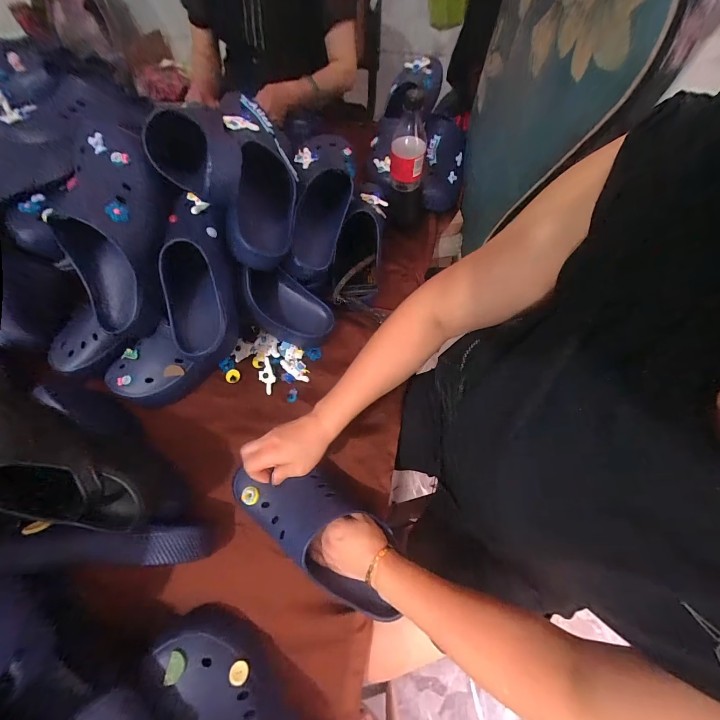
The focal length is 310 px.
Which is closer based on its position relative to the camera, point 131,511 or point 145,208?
point 131,511

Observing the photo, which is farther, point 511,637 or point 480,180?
point 480,180

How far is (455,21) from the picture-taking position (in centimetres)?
93.4

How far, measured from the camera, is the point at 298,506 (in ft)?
1.412

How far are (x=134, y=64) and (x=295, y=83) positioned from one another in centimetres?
143.3

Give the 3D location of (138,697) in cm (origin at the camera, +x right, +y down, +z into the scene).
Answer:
(-24.0, 36.6, 34.1)

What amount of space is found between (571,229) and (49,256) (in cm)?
71.9

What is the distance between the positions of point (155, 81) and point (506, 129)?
1.681 m

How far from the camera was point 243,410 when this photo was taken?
554 mm

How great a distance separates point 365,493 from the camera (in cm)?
50.9

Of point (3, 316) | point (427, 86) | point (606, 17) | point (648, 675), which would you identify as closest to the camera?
point (648, 675)

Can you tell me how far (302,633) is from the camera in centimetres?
42.5

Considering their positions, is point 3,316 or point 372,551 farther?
point 3,316

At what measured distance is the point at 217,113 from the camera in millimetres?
456

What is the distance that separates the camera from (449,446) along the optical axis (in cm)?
48.5

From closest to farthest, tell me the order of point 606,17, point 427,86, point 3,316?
point 606,17
point 3,316
point 427,86

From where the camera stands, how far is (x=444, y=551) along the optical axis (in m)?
0.462

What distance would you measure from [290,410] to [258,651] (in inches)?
12.63

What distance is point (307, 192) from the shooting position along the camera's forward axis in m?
0.537

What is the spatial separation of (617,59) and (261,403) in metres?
0.672

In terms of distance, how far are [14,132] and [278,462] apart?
2.376 feet

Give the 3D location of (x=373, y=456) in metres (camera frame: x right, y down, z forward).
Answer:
(0.022, 0.156, 0.510)

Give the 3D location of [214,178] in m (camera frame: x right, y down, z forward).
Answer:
(-0.212, -0.264, 0.458)
